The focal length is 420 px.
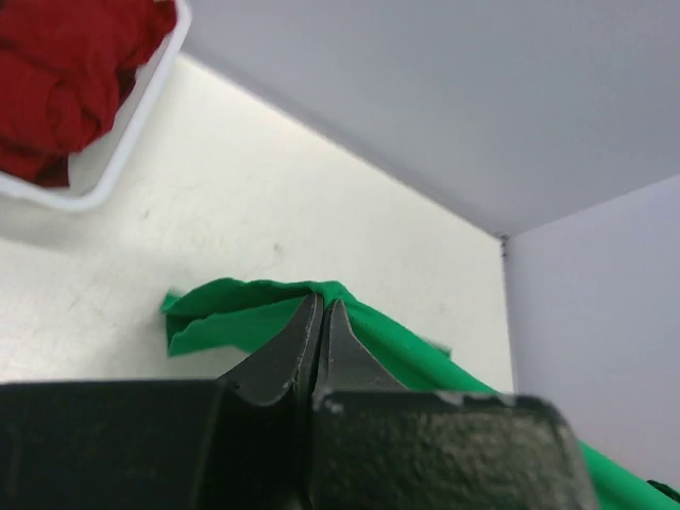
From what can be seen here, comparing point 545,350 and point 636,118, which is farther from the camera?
point 545,350

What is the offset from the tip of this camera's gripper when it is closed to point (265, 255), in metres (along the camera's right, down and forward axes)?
(-0.105, -0.024, 0.483)

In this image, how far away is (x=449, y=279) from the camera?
89.7 cm

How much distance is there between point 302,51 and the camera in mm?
656

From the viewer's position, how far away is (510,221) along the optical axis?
1.059 meters

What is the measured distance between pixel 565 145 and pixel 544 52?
0.234 metres

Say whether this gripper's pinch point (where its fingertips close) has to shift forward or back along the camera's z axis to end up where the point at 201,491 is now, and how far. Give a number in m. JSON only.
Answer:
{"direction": "back", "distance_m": 0.117}

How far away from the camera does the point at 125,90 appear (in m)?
0.497

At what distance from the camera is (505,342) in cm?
95.4

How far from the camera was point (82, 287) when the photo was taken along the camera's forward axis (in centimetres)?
46.8

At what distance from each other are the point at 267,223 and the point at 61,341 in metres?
0.316

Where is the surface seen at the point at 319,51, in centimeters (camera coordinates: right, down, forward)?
(-2.9, -32.7, 65.3)

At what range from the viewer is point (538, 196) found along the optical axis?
0.952 metres

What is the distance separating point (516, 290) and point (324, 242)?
1.982 ft

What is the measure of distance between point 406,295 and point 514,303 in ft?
1.363

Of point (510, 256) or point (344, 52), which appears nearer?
point (344, 52)

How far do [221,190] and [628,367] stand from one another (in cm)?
83.1

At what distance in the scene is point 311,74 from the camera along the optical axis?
69.6 cm

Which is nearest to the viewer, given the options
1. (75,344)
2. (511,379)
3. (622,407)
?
(75,344)

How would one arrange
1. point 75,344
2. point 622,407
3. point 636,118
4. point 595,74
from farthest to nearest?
point 622,407 → point 636,118 → point 595,74 → point 75,344

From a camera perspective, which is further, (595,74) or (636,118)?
(636,118)

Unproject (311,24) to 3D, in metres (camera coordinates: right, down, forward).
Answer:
(-0.038, -0.347, 0.612)

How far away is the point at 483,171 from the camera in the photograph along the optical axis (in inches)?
34.94

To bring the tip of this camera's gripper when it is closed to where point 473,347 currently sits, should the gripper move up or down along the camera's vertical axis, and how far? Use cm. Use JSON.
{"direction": "down", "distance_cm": 16.7}

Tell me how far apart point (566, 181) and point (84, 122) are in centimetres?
88.4

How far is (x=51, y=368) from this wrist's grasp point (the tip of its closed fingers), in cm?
41.5

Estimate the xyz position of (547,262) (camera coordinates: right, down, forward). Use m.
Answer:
(0.516, 0.008, 1.021)
